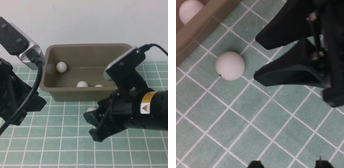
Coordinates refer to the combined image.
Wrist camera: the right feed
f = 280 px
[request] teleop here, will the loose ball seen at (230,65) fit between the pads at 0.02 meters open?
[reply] No.
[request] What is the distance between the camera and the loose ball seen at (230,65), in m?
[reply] 0.368 meters.
